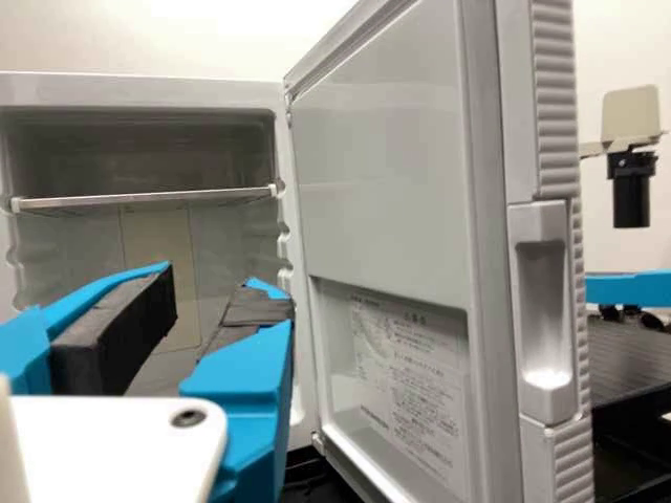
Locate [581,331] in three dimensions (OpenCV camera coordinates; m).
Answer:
(0.113, 0.038, 0.215)

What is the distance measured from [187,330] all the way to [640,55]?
2.870ft

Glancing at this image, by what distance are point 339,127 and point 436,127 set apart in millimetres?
136

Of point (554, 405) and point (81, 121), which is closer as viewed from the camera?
point (554, 405)

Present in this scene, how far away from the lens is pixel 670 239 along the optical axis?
0.751 m

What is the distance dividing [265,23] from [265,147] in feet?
1.001

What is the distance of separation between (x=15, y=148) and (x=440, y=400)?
407 millimetres

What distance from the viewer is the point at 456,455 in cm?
28.6

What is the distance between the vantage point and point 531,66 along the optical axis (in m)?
0.198

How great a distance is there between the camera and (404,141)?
0.956 feet

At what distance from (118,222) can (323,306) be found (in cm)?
21.8

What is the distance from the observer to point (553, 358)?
0.215m

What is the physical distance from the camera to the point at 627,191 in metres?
0.594

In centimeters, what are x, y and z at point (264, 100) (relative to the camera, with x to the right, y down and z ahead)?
(-6.8, -15.0, 47.8)

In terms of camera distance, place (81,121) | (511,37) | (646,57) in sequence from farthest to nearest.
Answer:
(646,57), (81,121), (511,37)

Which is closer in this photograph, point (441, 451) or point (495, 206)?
point (495, 206)

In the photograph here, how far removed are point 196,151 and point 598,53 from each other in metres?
0.720

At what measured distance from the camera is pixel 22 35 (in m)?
0.604

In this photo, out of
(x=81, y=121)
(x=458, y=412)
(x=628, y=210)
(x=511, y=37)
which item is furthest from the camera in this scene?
(x=628, y=210)

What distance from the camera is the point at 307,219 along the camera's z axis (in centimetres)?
48.2

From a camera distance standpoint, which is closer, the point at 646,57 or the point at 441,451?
the point at 441,451

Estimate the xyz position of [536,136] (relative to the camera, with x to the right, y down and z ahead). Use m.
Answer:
(0.086, -0.047, 0.200)

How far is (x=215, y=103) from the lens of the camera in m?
0.461
